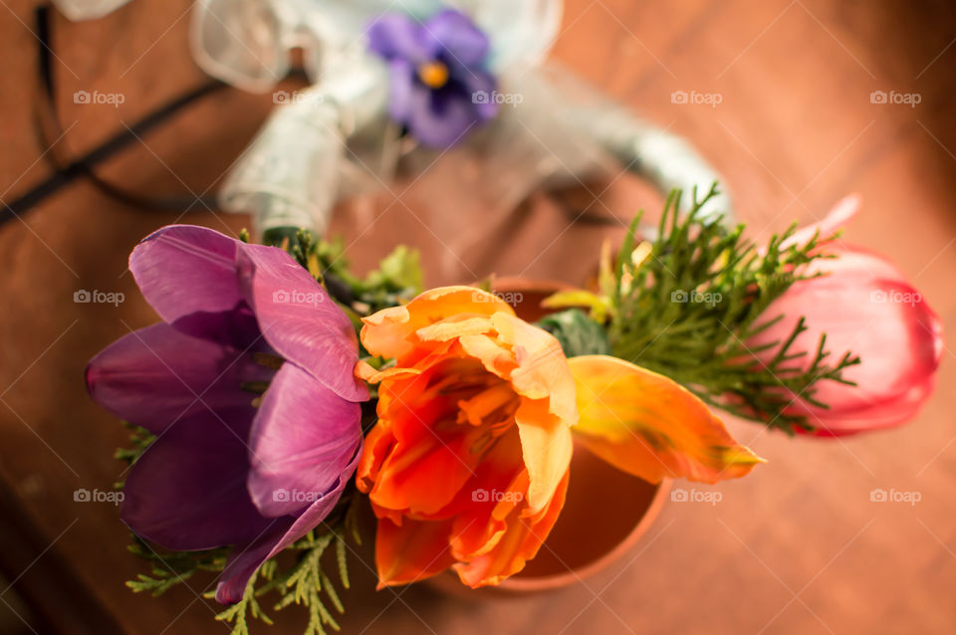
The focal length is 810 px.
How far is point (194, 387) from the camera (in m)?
0.157
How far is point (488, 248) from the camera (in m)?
0.292
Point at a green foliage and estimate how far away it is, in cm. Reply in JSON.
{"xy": [716, 314], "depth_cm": 19.9}
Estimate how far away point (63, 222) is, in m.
0.276
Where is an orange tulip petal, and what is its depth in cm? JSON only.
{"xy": [651, 425], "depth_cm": 16.0}
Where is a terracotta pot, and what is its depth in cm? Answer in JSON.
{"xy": [587, 505], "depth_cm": 21.5}
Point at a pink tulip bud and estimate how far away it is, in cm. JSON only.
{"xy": [860, 329], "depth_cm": 18.5}
